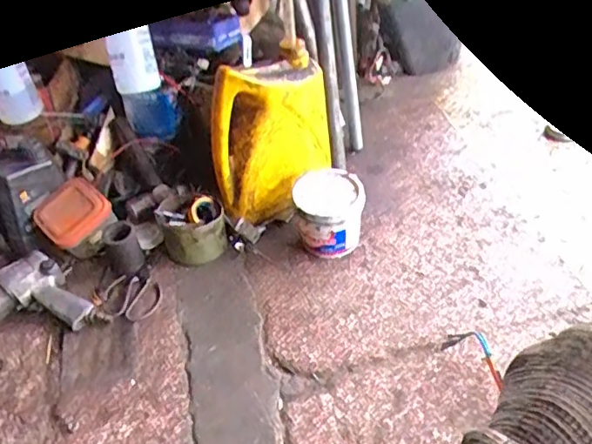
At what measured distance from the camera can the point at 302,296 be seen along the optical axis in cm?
101.0

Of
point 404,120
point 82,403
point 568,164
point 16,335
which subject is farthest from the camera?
point 404,120

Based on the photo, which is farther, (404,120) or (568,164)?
(404,120)

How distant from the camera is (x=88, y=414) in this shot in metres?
0.86

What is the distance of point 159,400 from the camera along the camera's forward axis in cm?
86.3

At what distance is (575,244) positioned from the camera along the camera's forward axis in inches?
41.25

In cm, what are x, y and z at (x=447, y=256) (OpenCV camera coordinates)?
(26.9, 6.1, 105.3)

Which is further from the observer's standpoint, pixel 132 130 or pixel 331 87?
pixel 132 130

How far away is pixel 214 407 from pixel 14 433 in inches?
11.33

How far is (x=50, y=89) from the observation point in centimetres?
125.7

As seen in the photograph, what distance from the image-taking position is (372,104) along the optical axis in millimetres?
1499

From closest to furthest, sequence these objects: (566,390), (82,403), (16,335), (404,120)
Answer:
(566,390), (82,403), (16,335), (404,120)

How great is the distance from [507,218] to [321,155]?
14.72 inches

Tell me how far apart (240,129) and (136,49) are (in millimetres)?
230

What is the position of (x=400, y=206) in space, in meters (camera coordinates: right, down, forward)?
(0.209, -0.030, 1.175)

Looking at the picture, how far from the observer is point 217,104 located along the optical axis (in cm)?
102.5

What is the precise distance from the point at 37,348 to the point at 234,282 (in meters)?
0.34

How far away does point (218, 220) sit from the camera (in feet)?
3.49

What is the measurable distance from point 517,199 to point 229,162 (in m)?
0.56

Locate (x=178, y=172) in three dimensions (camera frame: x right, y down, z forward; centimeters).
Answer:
(-26.0, -10.9, 131.1)

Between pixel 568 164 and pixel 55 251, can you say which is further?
pixel 568 164

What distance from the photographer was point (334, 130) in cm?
117.4

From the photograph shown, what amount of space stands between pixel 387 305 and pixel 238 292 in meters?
0.26
